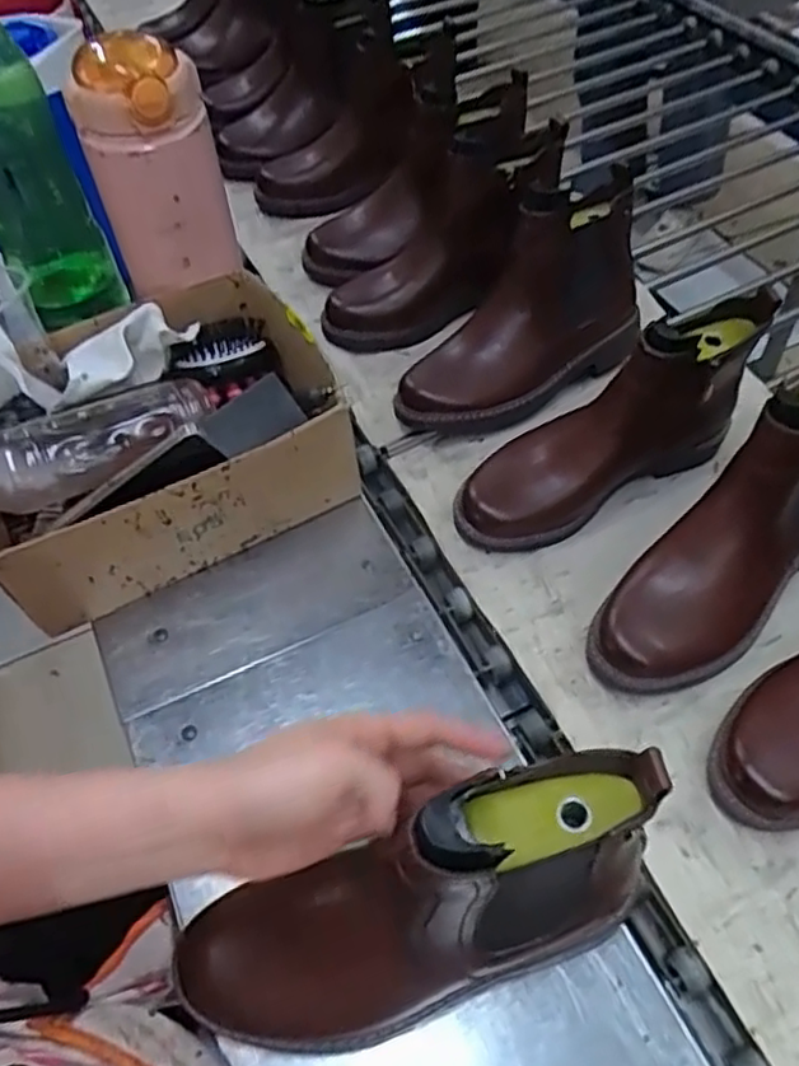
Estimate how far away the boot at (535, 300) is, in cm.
71.1
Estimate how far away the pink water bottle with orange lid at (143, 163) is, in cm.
62.3
